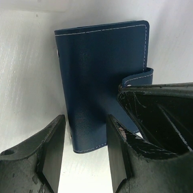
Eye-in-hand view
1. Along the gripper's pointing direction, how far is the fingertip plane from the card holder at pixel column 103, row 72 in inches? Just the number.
0.8
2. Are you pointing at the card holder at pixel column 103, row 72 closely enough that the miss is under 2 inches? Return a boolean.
true
